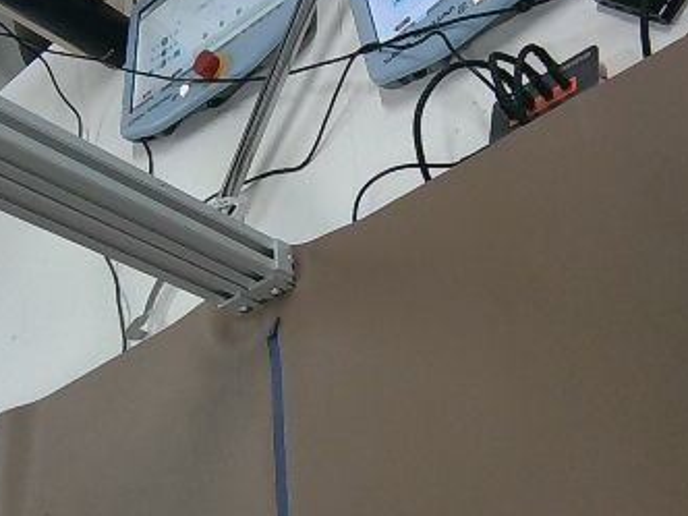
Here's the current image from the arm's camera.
Pixel (179, 121) sits 1061 millimeters from the camera.
Comparing pixel (353, 268) and pixel (222, 9), the smaller distance from the camera belongs to pixel (353, 268).
Pixel (568, 353) is at a depth of 521 millimeters.
